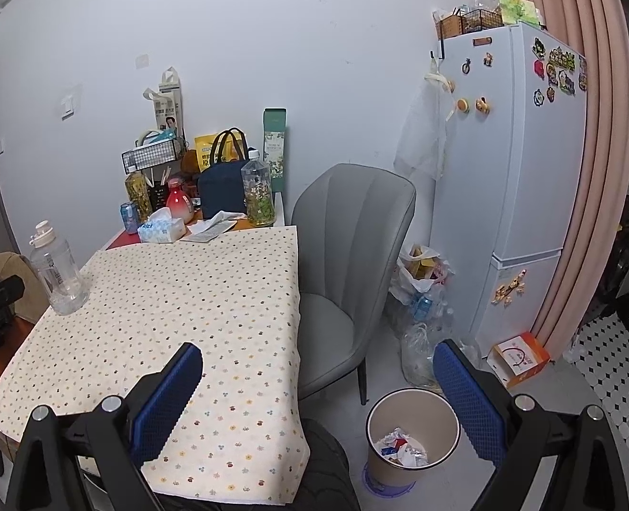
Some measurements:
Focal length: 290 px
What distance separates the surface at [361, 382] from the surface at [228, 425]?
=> About 0.792 m apart.
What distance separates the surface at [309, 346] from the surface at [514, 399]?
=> About 0.819 m apart.
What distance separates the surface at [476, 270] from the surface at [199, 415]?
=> About 1.114 m apart.
